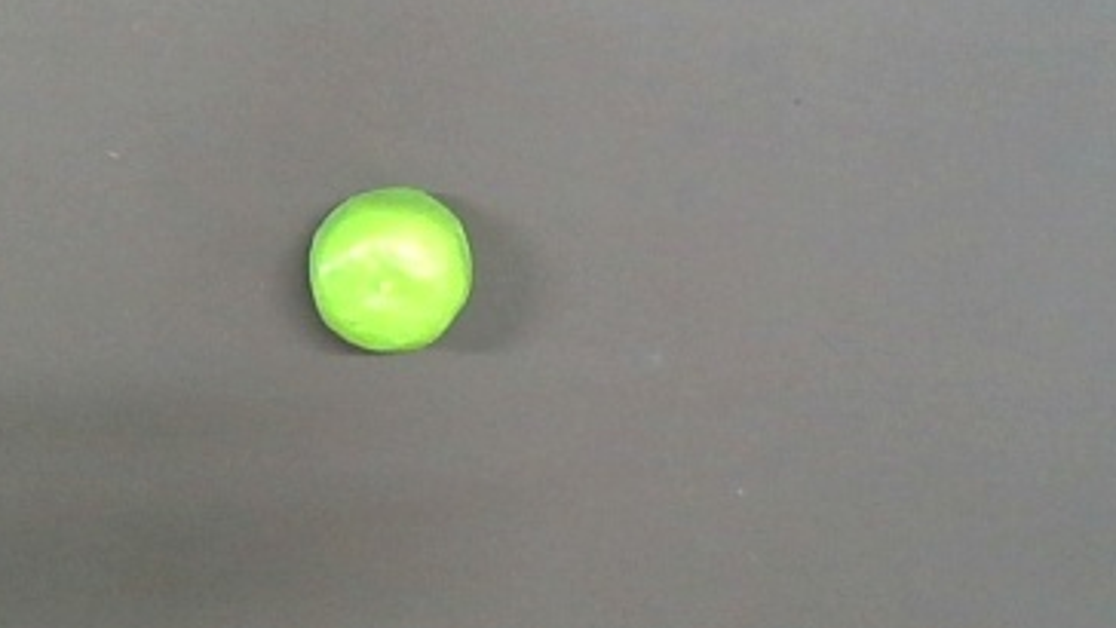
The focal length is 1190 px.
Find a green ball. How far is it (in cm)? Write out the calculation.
Position in the image: (390, 252)
Opposite edges: (390, 188), (390, 350)
Size in the image = 350 - 188 = 162 px
Actual size: about 7.5 cm
Depth = focal length * actual size / size in the image = 1190 * 7.5 / 162 = 55.1 cm
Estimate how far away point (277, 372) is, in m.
0.613
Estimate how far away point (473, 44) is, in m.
0.581
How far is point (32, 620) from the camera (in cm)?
64.0
